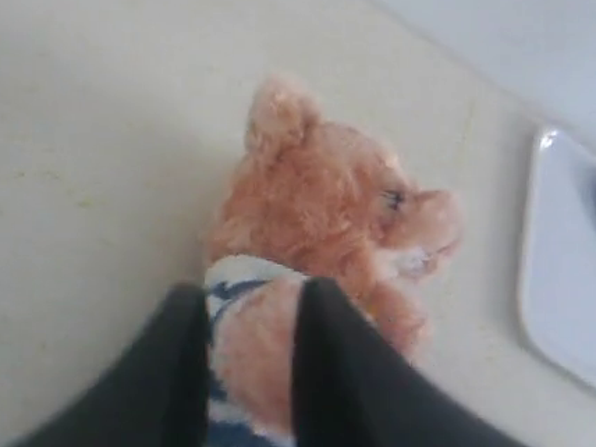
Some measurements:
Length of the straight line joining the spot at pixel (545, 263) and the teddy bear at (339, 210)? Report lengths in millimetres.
307 mm
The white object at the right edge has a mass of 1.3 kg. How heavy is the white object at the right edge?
1.3 kg
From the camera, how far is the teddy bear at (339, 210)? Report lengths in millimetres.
290 mm
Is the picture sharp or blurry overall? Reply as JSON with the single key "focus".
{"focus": "blurry"}
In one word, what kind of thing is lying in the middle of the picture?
Toy
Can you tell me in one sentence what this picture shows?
A fuzzy, pinkish-orange stuffed animal in a blue and white outfit lies on a pale surface, with dark, blurry gripper fingers in front of it and part of a white object at the right edge.
